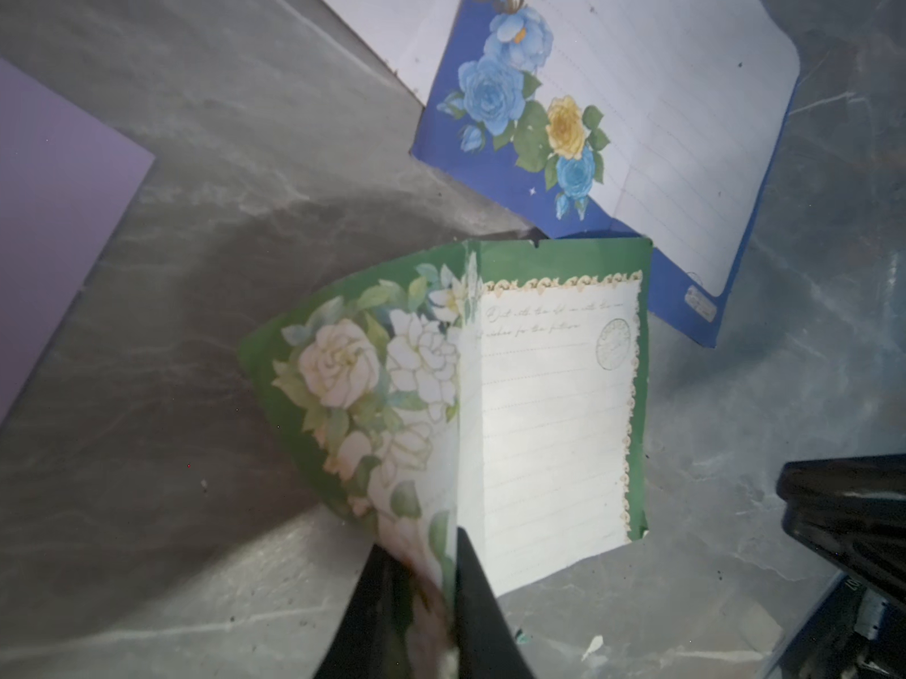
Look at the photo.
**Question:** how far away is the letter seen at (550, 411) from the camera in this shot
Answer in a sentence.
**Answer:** From the viewpoint of this photo, the letter seen at (550, 411) is 14.5 cm away.

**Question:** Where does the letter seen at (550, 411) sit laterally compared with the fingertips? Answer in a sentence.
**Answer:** With respect to the gripper tips, the lateral displacement of the letter seen at (550, 411) is 4.8 cm right.

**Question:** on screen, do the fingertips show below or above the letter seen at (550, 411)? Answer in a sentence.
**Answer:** The fingertips appear below the letter seen at (550, 411) in the camera image.

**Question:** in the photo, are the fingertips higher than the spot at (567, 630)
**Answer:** Yes.

